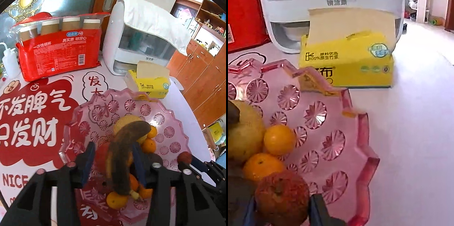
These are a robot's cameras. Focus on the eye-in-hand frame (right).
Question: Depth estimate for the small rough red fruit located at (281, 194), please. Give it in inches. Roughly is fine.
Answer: ~4 inches.

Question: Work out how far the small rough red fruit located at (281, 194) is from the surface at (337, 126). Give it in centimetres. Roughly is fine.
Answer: ~11 centimetres.

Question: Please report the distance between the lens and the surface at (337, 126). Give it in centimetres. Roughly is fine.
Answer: ~21 centimetres.

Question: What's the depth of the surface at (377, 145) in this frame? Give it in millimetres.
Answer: ~258 millimetres.

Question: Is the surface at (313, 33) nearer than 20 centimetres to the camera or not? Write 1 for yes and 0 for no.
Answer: 0

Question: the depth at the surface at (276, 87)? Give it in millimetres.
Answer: ~253 millimetres.

